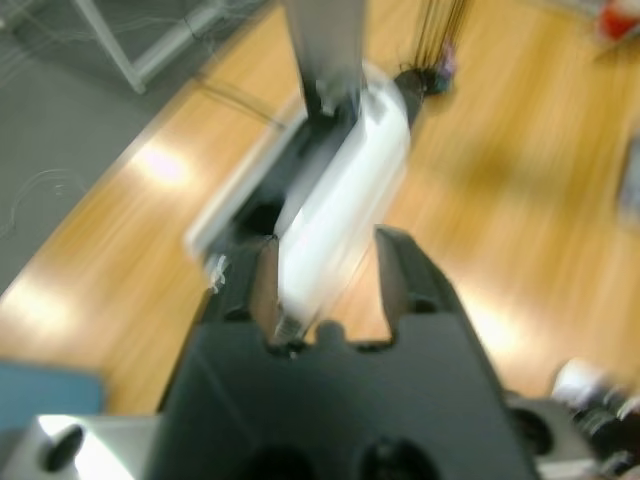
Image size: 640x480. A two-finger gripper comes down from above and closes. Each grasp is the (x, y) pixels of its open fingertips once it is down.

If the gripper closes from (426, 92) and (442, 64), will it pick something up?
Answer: Yes

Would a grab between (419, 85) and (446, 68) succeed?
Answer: Yes

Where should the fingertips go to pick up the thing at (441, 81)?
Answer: [[432, 60], [441, 90]]

